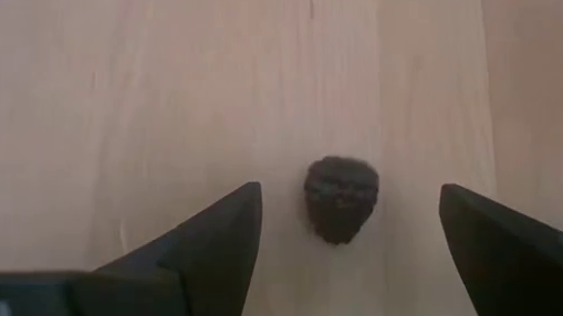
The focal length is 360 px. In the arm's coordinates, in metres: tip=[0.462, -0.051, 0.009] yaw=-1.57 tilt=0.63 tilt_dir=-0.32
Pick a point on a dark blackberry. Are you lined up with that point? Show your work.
Dark blackberry: pixel (342, 199)
Spot straight below the gripper: (335, 208)
Offset right in the image ~ 0.002 m
Offset up in the image ~ 0.003 m
Image right, in the arm's axes = (cos(yaw), sin(yaw)) = (cos(-1.57), sin(-1.57)) = (0.001, -1.000)
Image up, in the arm's axes = (-sin(yaw), cos(yaw)) = (1.000, 0.001)
Move = offset right * image right + offset up * image up = 0.002 * (0.001, -1.000) + 0.003 * (1.000, 0.001) = (0.003, -0.002) m
New position = tip + move = (0.462, -0.051) + (0.003, -0.002) = (0.465, -0.053) m
Distance to move = sqrt(0.003**2 + (-0.002)**2) = 0.004 m
Lined up (within 0.02 m)? 0.004 < 0.02, so yes
